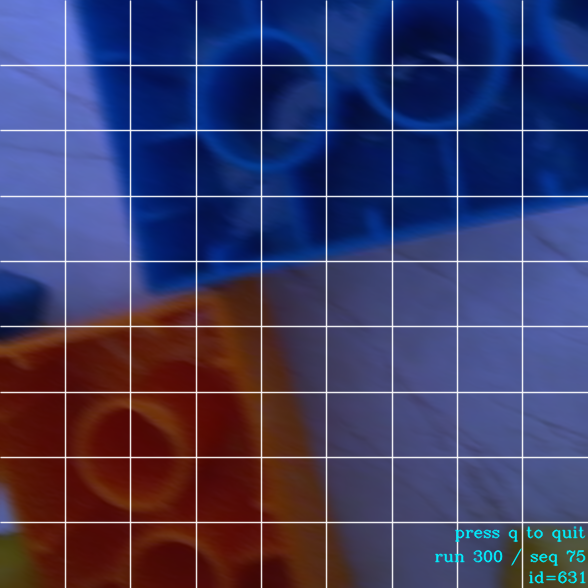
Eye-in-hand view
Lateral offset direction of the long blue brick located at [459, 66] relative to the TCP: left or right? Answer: right
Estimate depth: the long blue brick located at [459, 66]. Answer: 3.2 inches
